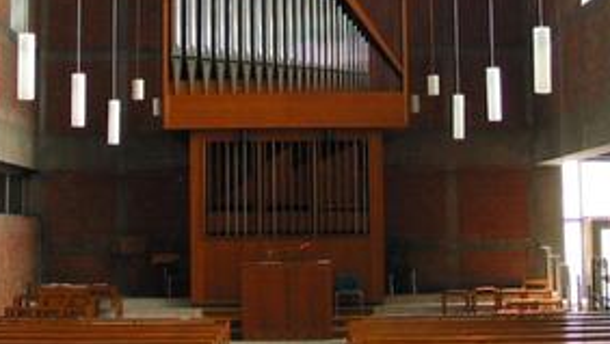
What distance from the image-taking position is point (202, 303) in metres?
13.9

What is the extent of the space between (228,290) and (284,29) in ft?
12.5

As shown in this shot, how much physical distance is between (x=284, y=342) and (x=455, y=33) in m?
6.57

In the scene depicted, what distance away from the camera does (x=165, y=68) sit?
44.4 ft

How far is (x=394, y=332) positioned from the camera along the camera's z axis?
9155 millimetres

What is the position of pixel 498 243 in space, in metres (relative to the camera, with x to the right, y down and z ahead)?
(3.15, 1.16, 15.92)

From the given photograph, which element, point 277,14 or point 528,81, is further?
point 528,81

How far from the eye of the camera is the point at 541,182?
1593 cm

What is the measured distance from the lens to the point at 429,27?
1622 cm

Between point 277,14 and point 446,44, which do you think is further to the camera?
point 446,44

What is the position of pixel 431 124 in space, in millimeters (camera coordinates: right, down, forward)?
(2086, -786, 16100)

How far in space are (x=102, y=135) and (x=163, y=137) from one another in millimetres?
976

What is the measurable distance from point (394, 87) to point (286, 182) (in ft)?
6.87

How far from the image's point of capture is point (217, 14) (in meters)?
13.5

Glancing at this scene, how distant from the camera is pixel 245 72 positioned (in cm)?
1368

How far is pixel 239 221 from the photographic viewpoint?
46.5 feet

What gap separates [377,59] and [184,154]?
3.78m

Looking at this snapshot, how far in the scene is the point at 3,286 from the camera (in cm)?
1370

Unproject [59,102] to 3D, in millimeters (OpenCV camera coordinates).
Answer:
(-3999, -1129, 15899)

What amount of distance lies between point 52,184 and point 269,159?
3.87m
